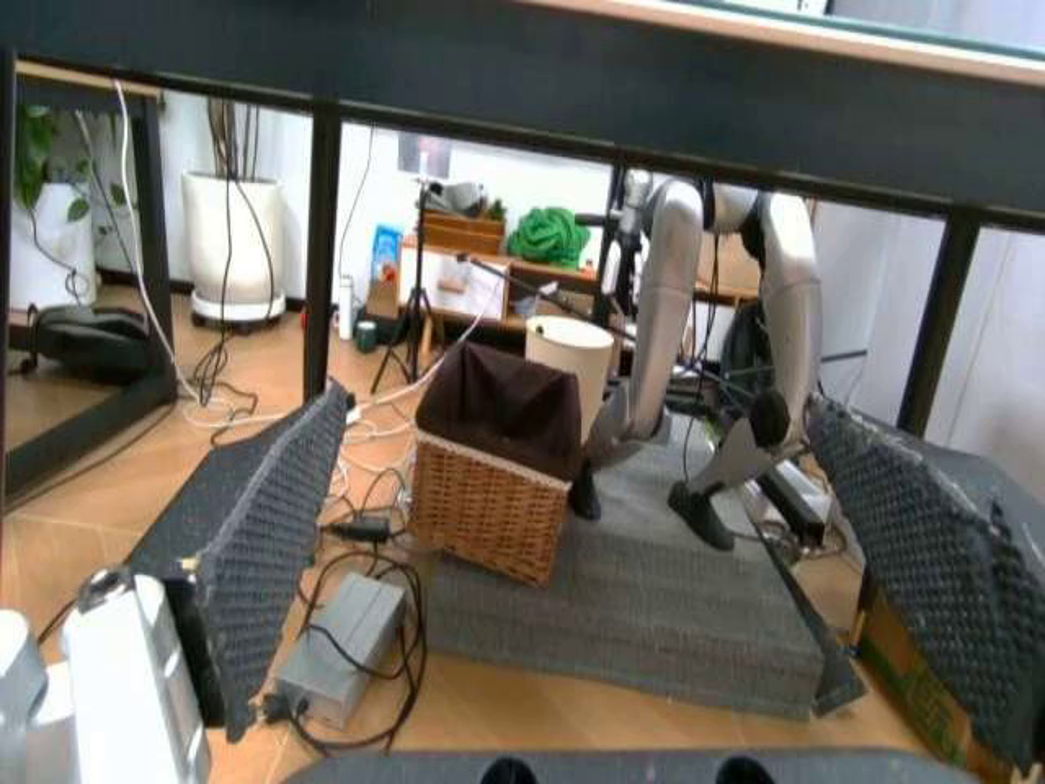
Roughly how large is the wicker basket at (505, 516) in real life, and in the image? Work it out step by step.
Real size ≈ 28.9 cm
Endpoints: (413, 484), (557, 535)
Apparent size = sqrt((557 - 413)^2 + (535 - 484)^2) = 153 px
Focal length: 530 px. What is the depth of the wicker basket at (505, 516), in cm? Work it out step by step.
Depth = focal length * real size / apparent size = 530 * 28.9 / 153 = 100.1 cm
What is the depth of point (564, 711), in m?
0.974
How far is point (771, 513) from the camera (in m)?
1.483
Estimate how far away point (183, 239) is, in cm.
261.9
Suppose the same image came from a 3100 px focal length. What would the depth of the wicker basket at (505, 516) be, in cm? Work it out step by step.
Depth = focal length * real size / apparent size = 3100 * 28.9 / 153 = 585.6 cm
